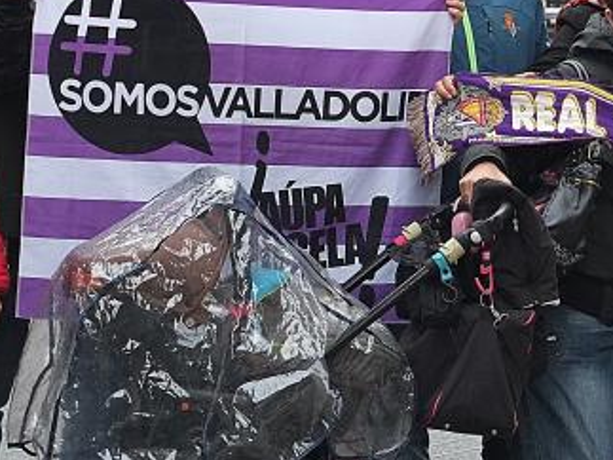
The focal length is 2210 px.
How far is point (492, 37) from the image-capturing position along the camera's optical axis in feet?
20.6

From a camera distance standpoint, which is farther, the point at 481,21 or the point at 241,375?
the point at 481,21

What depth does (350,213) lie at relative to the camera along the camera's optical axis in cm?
602

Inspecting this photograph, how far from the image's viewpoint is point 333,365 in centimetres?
531

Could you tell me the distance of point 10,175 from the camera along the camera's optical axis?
6130 mm

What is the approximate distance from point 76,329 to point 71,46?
36.0 inches

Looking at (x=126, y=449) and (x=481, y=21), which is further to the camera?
(x=481, y=21)

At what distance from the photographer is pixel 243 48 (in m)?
5.91

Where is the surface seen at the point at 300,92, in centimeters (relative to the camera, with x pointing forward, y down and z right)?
(596, -37, -2)

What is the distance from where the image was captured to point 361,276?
5.74 meters

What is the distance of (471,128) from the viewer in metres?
5.76

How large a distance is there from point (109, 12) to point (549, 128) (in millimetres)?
1197

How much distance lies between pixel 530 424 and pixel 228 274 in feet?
3.43

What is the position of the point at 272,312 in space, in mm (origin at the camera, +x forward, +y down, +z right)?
(5273, 197, -82)

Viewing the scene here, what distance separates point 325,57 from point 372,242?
20.5 inches

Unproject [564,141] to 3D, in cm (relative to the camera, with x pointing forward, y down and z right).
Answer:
(577, -23, 67)

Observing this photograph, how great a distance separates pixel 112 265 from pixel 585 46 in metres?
1.50

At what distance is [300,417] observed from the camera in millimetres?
5203

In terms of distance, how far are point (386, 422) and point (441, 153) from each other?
2.67 ft

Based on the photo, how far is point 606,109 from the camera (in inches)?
226
